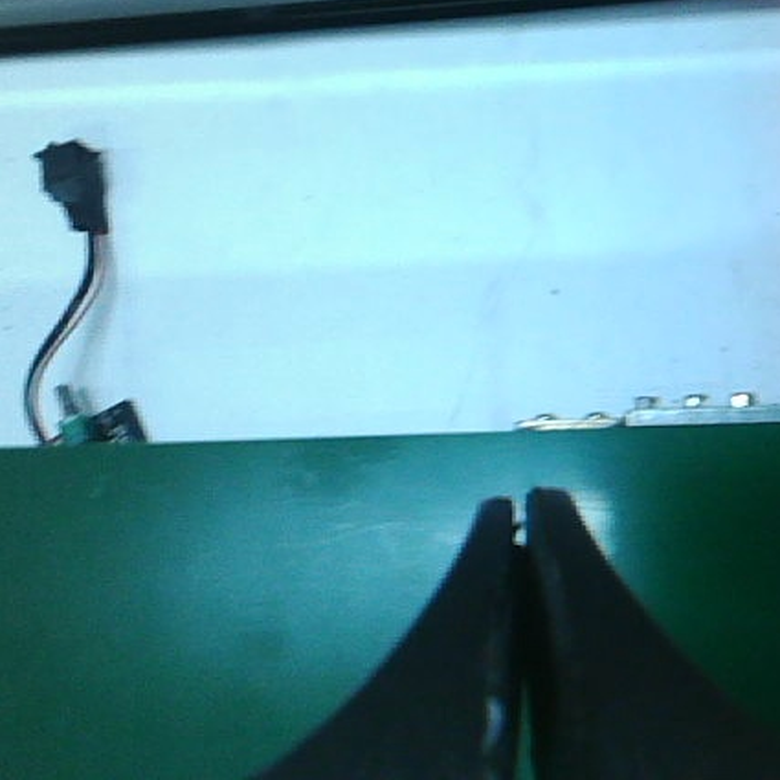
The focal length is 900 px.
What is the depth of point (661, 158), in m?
0.349
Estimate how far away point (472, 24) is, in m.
0.374
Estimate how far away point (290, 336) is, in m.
0.355
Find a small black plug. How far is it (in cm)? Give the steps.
Position in the image: (72, 166)
Endpoints: (66, 143), (78, 230)
Size in pixels = √((78 − 66)² + (230 − 143)²) = 88 px
Real size ≈ 3.7 cm
Depth = focal length × real size ÷ size in pixels = 900 × 3.7 ÷ 88 = 37.8 cm
